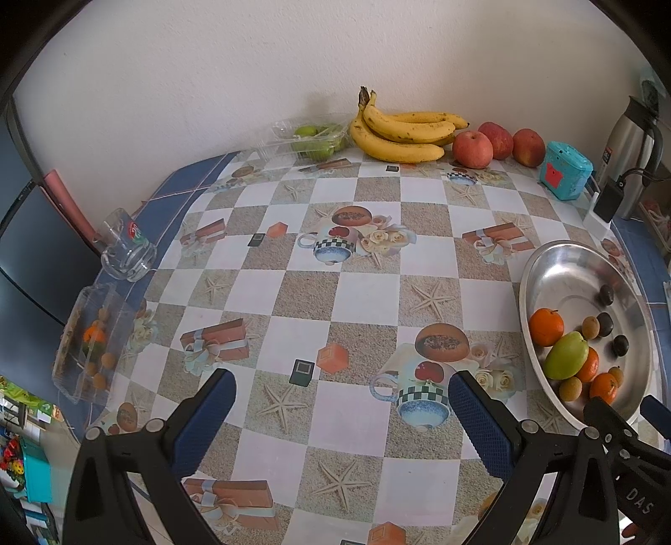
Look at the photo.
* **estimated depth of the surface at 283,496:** 172 mm
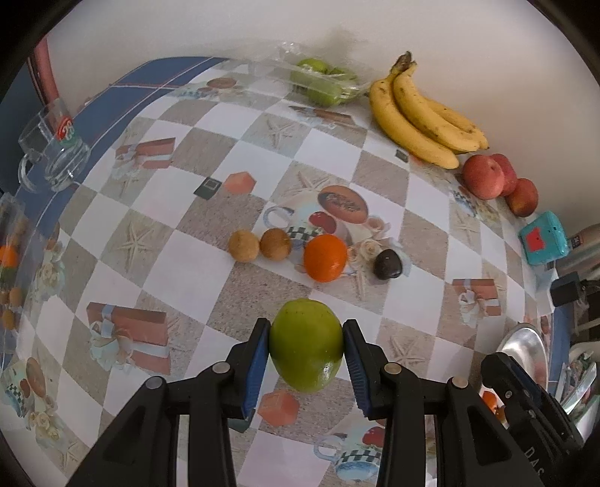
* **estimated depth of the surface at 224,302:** 172 mm
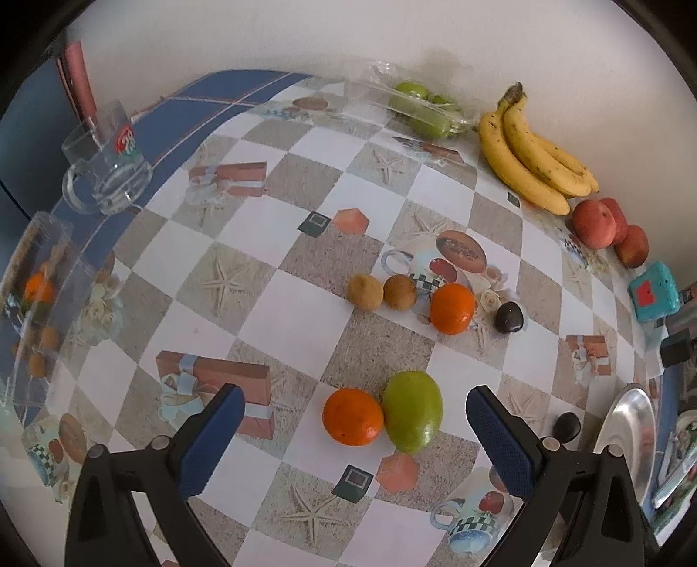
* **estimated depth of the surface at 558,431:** 169 mm
